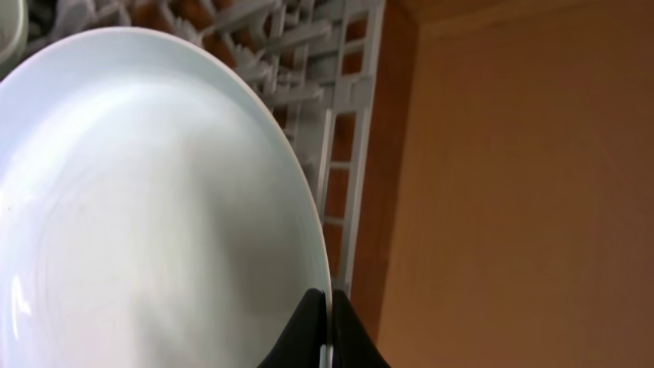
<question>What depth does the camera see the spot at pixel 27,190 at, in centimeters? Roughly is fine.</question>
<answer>14 cm.</answer>
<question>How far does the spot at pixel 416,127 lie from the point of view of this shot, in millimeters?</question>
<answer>532 mm.</answer>
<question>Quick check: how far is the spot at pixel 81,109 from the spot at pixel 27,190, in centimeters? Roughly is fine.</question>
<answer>4 cm.</answer>
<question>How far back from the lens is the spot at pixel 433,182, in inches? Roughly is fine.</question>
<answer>20 in.</answer>
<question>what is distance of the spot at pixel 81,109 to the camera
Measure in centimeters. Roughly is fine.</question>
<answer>13 cm.</answer>
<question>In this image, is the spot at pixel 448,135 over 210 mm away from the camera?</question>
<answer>Yep.</answer>
